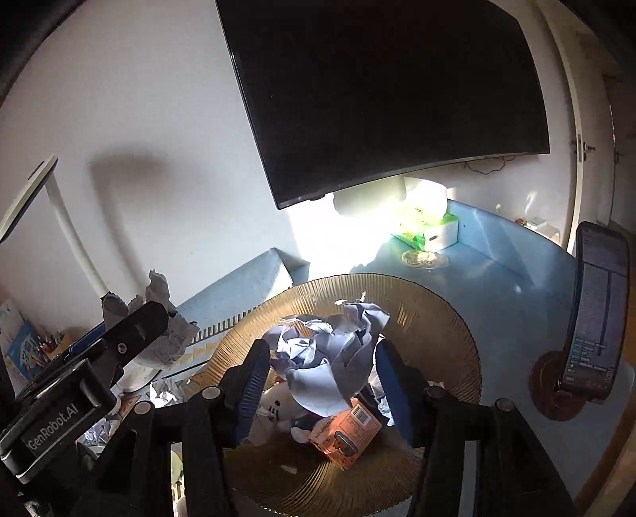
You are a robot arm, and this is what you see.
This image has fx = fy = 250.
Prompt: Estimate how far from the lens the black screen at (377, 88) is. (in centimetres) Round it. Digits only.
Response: 29

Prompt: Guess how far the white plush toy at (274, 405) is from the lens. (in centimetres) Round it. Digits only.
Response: 22

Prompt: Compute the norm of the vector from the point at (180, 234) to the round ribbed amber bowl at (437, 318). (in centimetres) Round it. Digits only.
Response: 44

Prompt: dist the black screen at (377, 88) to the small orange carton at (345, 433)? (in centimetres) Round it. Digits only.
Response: 45

